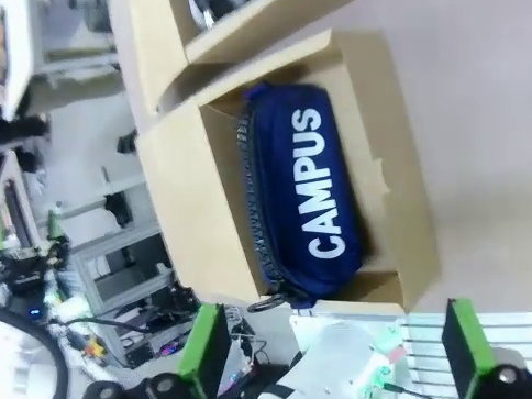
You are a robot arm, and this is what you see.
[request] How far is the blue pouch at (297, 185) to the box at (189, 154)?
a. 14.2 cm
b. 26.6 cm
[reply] a
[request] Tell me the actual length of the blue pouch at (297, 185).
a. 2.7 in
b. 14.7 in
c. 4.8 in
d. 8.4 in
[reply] d
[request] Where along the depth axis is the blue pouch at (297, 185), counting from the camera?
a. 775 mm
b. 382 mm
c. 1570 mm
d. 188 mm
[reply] b
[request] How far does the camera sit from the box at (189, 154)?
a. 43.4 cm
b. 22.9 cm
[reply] a
